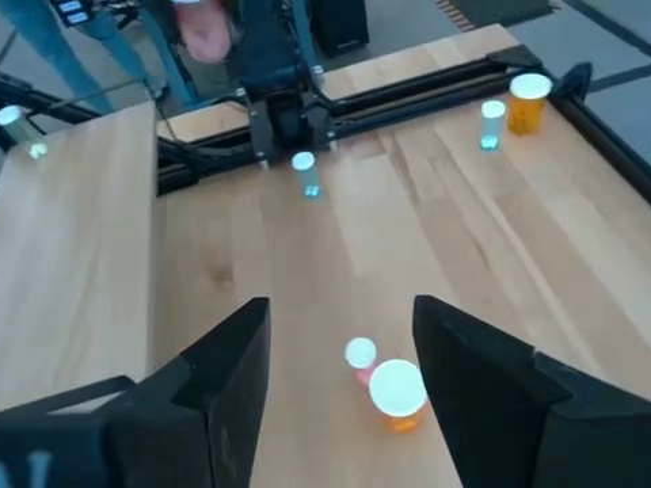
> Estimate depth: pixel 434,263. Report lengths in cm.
Roughly 50.6 cm.
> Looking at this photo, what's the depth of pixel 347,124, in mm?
Roughly 665 mm.
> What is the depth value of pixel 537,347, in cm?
Roughly 42.9 cm.
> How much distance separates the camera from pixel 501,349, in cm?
Roughly 7.6 cm.
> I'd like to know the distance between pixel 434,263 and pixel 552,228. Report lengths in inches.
Roughly 5.5 in.
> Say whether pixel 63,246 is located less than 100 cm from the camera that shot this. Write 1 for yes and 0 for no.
1
